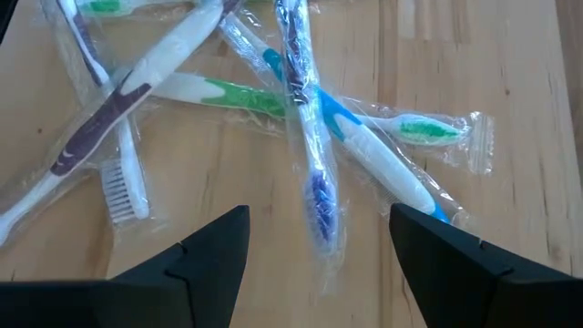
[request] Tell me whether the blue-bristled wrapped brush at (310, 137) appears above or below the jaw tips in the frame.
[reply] above
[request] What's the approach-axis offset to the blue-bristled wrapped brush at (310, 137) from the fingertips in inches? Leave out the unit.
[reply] 1.2
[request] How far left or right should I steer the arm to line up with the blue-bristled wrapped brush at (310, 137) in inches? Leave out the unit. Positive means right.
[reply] -0.2
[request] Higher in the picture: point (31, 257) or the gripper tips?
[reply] the gripper tips
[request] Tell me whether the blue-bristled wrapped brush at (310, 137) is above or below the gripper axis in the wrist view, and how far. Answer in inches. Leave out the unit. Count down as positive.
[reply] -0.8
